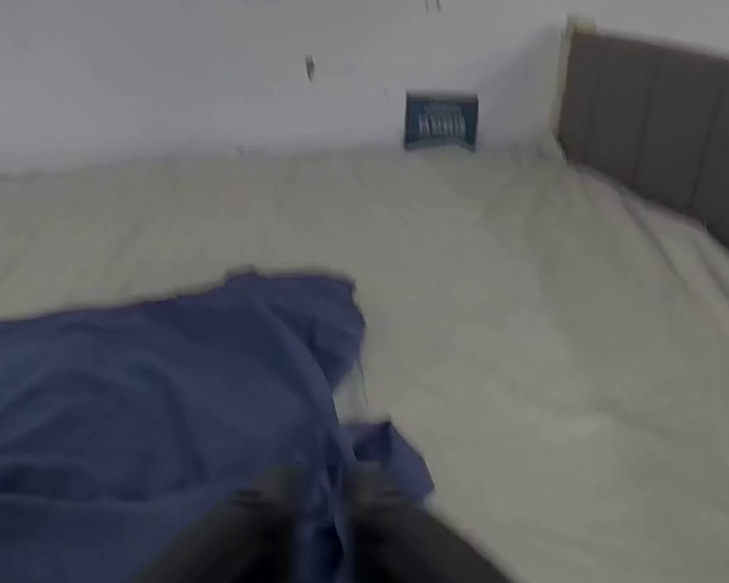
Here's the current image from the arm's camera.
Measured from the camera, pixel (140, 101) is 921 millimetres away.
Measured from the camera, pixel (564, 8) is 927 millimetres away.
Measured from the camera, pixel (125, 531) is 238 millimetres away.
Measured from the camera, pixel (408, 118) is 1035 millimetres away.
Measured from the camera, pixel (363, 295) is 479 millimetres away.
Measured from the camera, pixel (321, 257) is 543 millimetres away.
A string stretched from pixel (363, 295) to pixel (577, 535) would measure 301 millimetres.
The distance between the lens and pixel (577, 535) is 268 millimetres.
